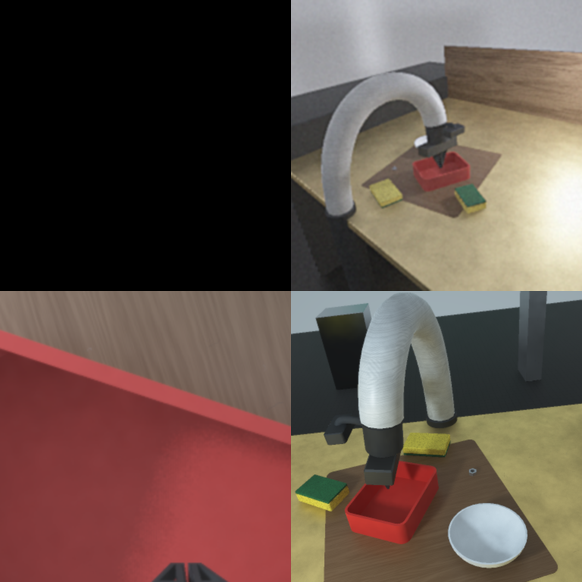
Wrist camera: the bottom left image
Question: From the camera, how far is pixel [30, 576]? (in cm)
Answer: Around 18.7 cm

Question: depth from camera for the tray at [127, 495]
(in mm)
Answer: Around 184 mm

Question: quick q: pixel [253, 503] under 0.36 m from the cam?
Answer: Yes

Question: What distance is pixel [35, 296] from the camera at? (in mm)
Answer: Around 178 mm

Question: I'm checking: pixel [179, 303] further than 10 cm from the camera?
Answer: Yes

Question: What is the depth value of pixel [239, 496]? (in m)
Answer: Around 0.185 m

